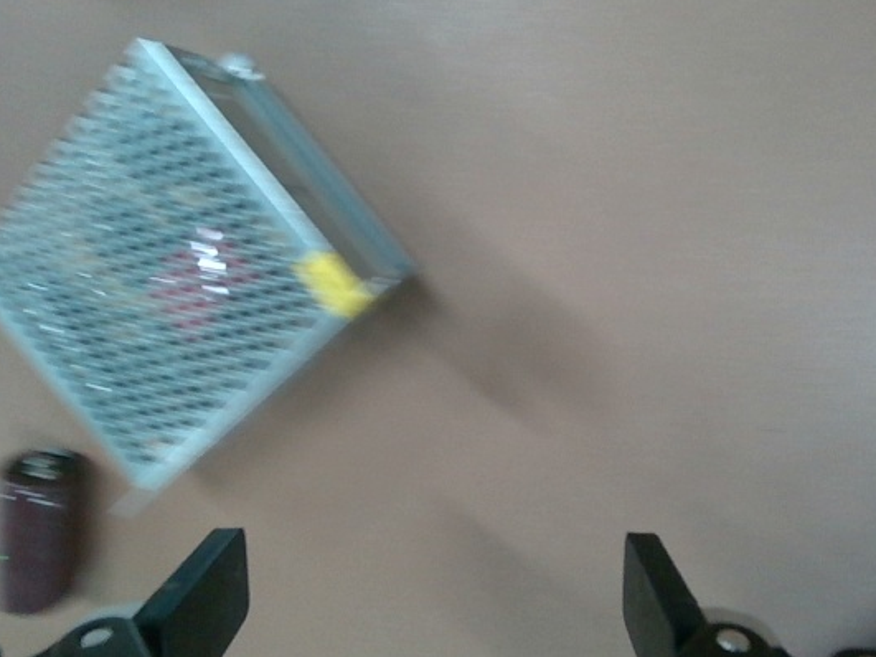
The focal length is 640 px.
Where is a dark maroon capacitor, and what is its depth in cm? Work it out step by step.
Pixel: (40, 529)
Edges: (43, 449), (43, 611)
Size in pixels = 611 - 449 = 162 px
True size ~ 6.5 cm
Depth = focal length * true size / size in pixels = 640 * 6.5 / 162 = 25.7 cm
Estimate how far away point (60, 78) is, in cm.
23.5
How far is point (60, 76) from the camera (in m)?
0.235
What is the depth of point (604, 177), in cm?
20.1
